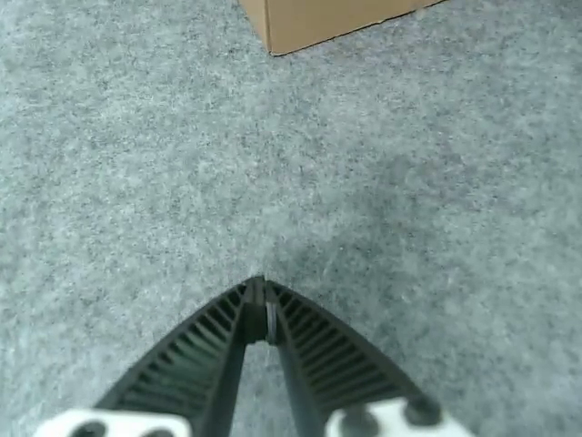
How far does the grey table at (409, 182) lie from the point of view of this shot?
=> It's 7.6 inches away.
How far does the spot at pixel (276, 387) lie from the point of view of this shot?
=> It's 6.2 inches away.
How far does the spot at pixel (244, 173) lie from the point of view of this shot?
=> It's 7.7 inches away.
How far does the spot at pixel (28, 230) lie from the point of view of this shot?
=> It's 7.3 inches away.
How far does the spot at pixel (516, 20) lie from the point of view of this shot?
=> It's 9.3 inches away.
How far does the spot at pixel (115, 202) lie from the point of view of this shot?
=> It's 7.5 inches away.
